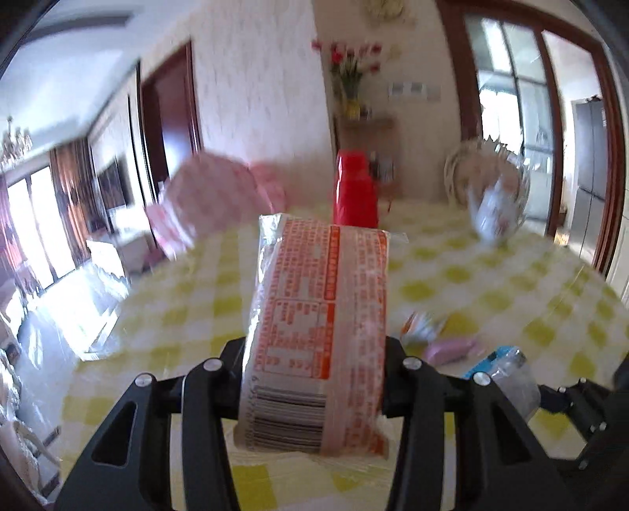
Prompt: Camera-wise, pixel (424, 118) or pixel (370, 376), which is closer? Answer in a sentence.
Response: It's pixel (370, 376).

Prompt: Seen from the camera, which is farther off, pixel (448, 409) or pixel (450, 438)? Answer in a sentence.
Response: Pixel (450, 438) lies farther out.

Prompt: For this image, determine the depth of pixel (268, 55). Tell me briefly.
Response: Roughly 1038 mm from the viewpoint.

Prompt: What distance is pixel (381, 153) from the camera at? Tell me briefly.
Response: Around 1336 mm.

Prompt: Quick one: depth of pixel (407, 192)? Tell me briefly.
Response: Roughly 1441 mm.

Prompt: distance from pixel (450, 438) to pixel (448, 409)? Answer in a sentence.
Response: It's about 194 mm.

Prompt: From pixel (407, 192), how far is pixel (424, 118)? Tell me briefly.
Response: Looks like 504 mm.

